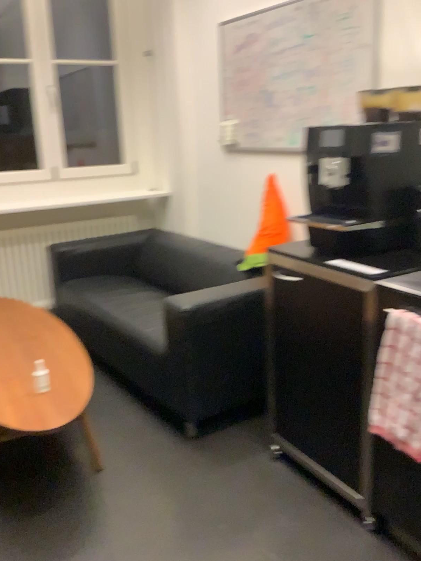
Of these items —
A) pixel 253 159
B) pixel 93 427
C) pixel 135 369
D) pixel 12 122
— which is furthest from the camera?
pixel 12 122

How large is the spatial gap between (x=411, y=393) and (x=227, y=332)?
903 millimetres

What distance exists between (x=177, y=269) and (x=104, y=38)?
74.4 inches

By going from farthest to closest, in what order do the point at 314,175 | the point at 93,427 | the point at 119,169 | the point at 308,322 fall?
the point at 119,169 > the point at 93,427 > the point at 308,322 > the point at 314,175

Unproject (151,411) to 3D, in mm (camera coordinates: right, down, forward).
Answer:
(-293, 648, 2801)

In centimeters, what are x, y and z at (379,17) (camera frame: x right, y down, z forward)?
(68, -105, 224)

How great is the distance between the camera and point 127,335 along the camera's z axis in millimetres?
2620

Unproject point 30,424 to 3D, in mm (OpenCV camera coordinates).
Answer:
(-640, 512, 2014)

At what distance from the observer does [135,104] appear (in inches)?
160

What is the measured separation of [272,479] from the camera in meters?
2.24

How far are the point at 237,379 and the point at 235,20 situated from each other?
6.36 ft

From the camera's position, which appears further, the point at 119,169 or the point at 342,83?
the point at 119,169

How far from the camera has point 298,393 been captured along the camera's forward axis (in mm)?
2170

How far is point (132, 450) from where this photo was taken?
2473 mm

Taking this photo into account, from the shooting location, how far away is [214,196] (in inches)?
139

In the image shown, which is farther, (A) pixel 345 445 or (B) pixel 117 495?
(B) pixel 117 495

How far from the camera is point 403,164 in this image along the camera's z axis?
6.68 feet

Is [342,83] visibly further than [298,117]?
No

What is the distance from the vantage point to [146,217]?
4.17 m

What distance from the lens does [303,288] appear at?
6.77 feet

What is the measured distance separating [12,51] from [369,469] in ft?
11.4

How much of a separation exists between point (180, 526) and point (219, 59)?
2.45m

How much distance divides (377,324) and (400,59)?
3.70 ft
